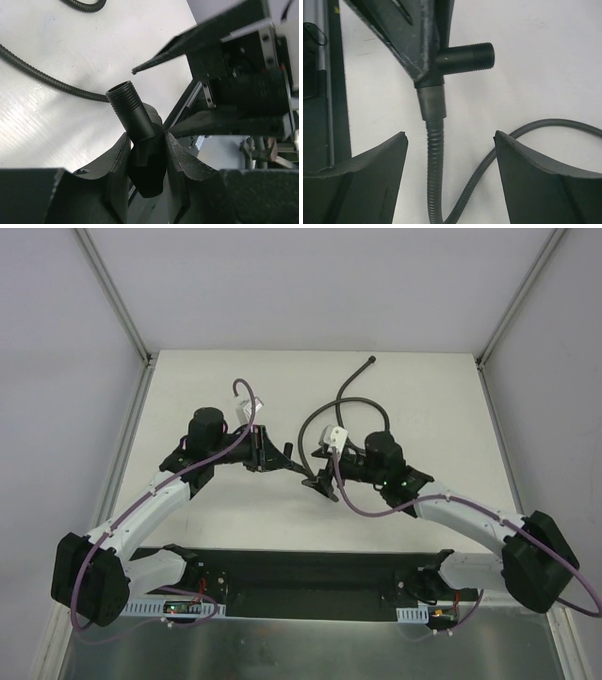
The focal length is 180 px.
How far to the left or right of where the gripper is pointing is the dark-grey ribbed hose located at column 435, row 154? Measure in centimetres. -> The off-center distance of the dark-grey ribbed hose located at column 435, row 154 from the gripper centerline is 1.3 centimeters to the left.
